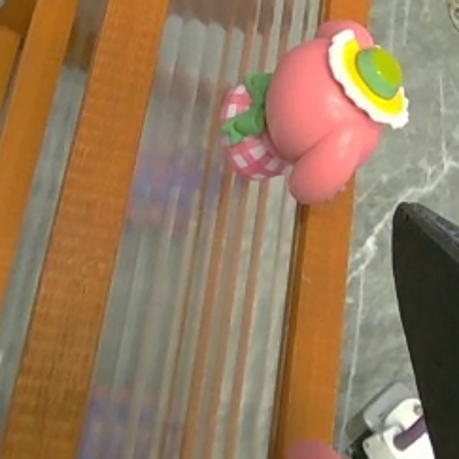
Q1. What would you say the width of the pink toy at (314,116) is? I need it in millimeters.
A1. 38 millimeters

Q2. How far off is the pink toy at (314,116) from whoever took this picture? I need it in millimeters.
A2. 213 millimeters

